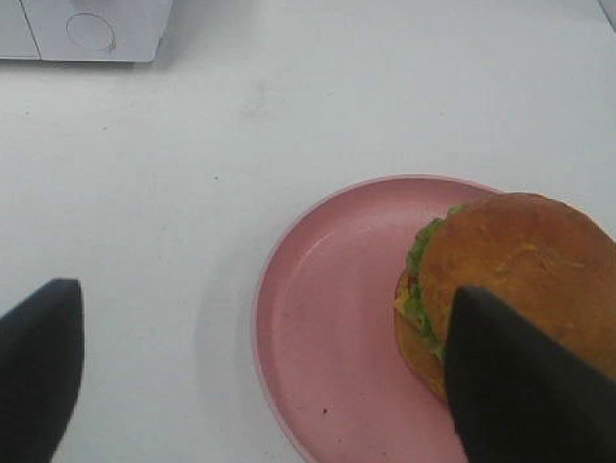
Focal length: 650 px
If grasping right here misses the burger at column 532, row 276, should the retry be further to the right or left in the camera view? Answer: right
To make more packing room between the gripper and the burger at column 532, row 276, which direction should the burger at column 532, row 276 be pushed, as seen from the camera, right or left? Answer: right
